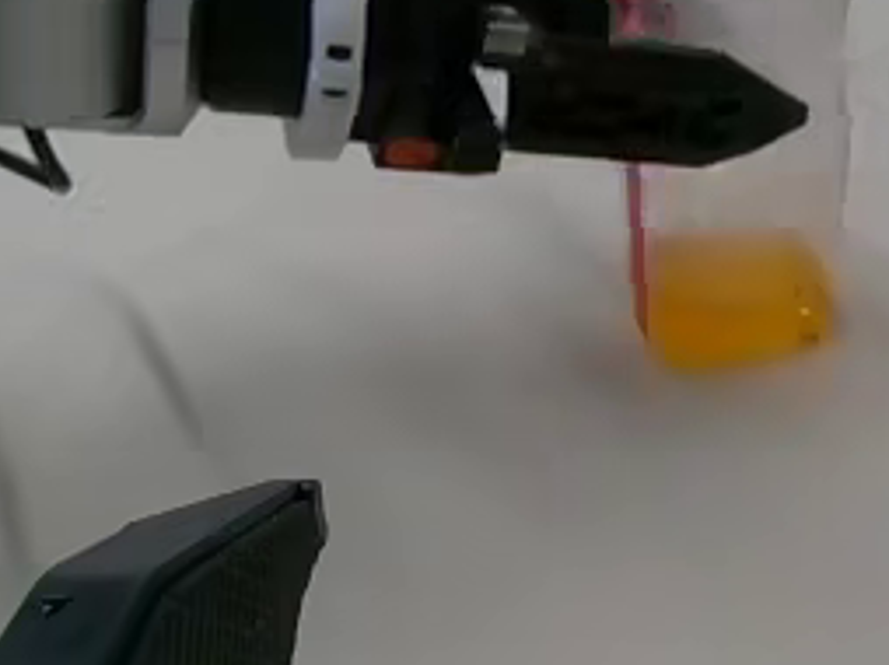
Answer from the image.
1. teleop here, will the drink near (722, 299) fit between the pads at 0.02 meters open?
No
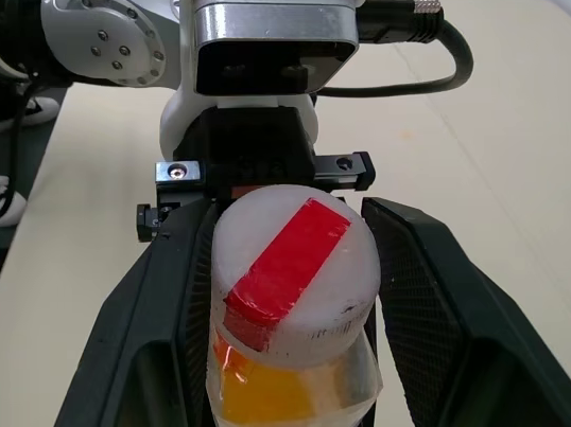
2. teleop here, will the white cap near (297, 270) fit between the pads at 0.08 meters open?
Yes
